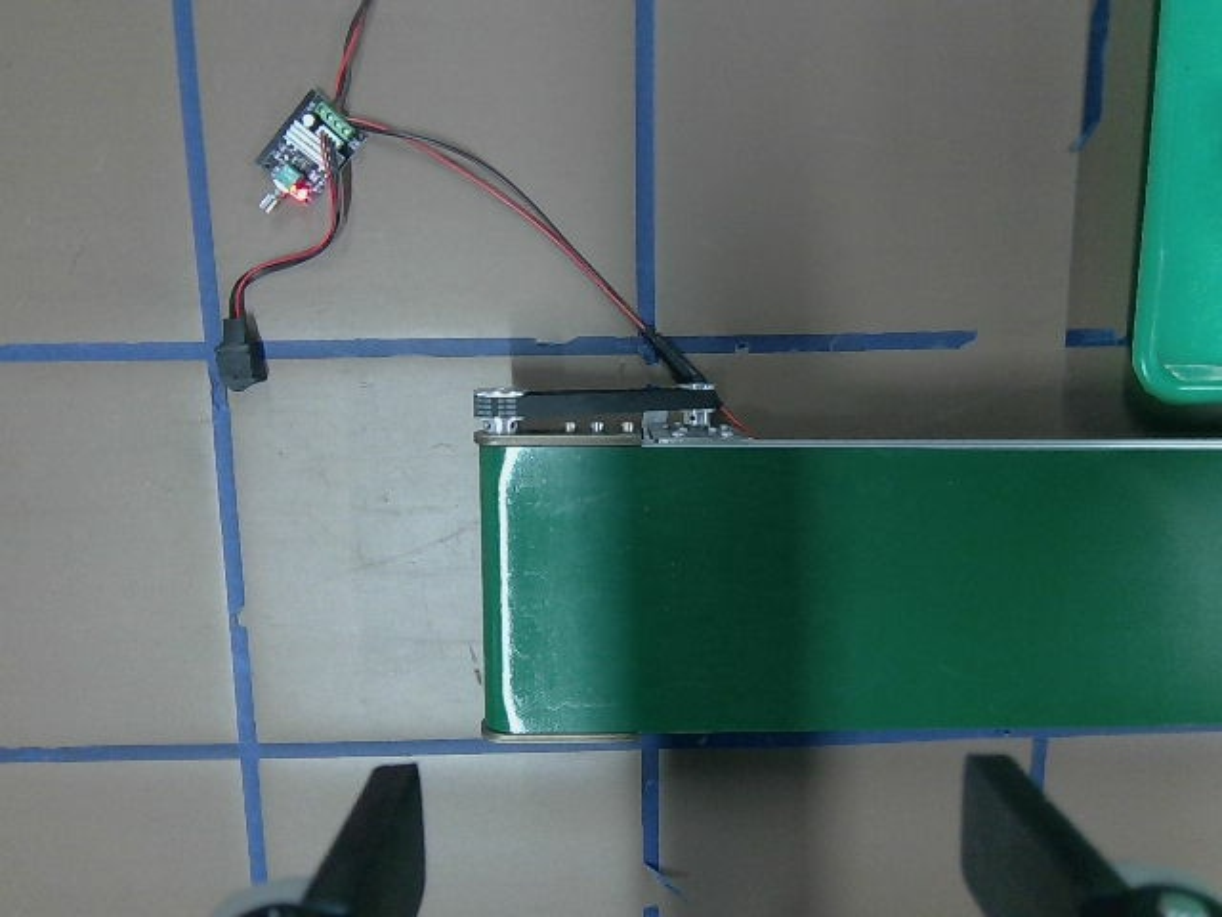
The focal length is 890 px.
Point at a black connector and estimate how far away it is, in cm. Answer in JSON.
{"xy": [239, 352], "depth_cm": 47.3}
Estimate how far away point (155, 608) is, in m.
0.510
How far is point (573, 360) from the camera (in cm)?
49.3
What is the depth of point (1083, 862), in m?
0.111
